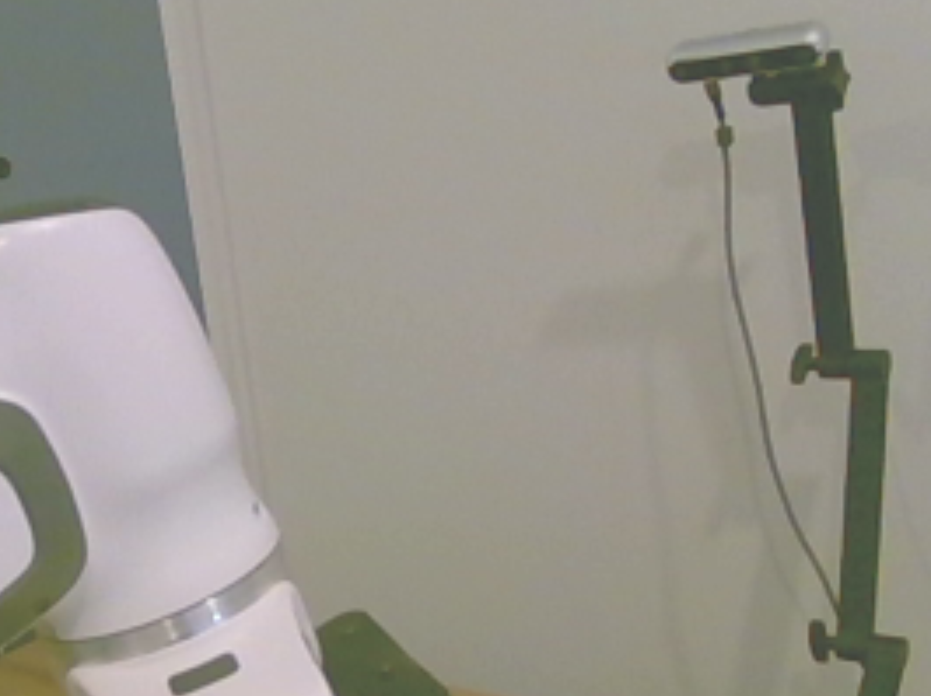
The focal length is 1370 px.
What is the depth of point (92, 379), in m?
0.403
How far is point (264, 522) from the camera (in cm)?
44.5
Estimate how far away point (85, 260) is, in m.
0.403
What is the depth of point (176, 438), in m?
0.415
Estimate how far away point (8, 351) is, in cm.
39.6
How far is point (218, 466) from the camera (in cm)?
42.8
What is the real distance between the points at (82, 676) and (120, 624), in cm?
2.6
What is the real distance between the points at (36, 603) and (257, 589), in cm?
7.4
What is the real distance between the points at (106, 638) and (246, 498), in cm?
6.3
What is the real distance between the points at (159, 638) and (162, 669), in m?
0.010
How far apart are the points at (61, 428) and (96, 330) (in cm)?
3.1
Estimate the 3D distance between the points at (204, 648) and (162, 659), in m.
0.013
